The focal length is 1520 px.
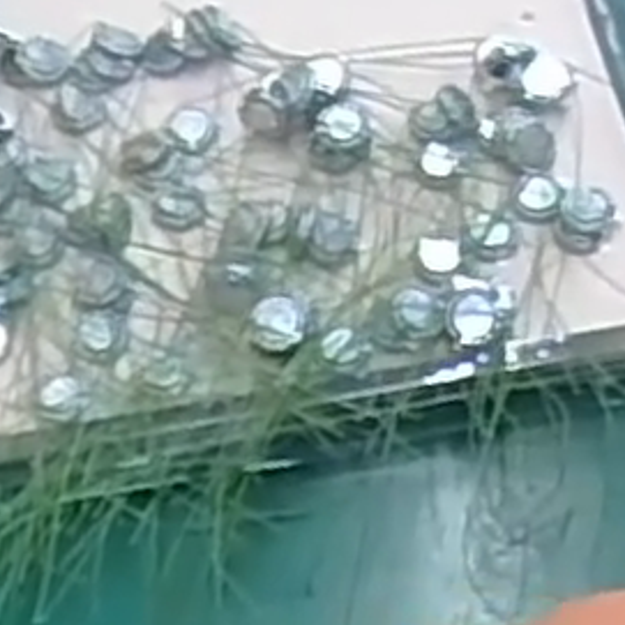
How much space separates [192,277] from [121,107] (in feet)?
0.190

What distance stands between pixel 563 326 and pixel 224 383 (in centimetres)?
7.5

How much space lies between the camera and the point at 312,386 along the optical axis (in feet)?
1.089

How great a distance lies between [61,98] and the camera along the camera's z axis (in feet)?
1.247

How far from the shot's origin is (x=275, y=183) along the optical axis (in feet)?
1.167

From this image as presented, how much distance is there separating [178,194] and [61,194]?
28 mm

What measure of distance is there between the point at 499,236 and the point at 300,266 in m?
0.046

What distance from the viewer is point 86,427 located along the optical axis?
32.8cm

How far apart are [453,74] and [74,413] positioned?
12.4 centimetres

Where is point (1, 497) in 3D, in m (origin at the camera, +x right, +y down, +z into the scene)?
(-0.066, 0.039, 0.326)

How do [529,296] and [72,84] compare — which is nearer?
[529,296]

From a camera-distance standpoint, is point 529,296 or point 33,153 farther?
point 33,153

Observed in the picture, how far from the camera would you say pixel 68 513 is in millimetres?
322

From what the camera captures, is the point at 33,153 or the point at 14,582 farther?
the point at 33,153

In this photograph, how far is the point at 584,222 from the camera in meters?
0.347

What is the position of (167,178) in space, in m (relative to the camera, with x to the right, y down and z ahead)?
(-0.034, -0.032, 0.362)

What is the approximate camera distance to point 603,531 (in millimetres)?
330

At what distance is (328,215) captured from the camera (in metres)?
0.350

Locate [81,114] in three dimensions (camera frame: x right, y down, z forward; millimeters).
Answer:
(-56, -48, 376)

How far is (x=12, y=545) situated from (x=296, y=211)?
0.098 meters

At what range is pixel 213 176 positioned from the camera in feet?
1.179
